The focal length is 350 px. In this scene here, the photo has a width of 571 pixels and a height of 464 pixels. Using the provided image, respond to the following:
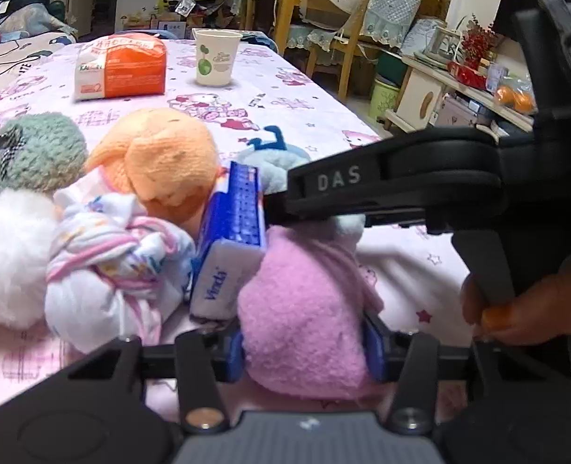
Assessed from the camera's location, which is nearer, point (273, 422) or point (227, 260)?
point (273, 422)

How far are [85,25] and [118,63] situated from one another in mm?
3916

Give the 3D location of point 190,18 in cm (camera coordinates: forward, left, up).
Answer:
(301.7, 100.4, 218.1)

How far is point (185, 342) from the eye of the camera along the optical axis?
9.4 cm

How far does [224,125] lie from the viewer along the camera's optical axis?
0.35 meters

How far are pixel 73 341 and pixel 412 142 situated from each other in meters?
0.14

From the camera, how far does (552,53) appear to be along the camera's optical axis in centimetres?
8.4

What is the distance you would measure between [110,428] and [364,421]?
0.05m

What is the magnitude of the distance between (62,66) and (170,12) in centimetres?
322.8

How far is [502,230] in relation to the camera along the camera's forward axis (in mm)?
108

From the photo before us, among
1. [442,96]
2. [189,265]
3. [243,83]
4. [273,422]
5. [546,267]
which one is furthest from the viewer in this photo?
[442,96]

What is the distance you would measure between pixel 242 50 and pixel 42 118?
66.2cm

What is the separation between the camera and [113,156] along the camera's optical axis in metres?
0.15

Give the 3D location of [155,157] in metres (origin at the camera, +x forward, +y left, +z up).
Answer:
(0.146, 0.058, 0.033)

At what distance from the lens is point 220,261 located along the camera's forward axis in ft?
0.43

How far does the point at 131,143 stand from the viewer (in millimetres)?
150

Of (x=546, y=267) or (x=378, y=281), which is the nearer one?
(x=546, y=267)

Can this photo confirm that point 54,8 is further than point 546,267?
Yes

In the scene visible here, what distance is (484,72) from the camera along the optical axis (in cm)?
120.7

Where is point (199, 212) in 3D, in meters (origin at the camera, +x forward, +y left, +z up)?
(0.167, 0.042, 0.010)

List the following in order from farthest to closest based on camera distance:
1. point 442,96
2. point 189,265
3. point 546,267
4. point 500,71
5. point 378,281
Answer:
point 442,96 → point 500,71 → point 378,281 → point 189,265 → point 546,267

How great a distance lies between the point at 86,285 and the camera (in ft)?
0.36

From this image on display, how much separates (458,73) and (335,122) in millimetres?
1124
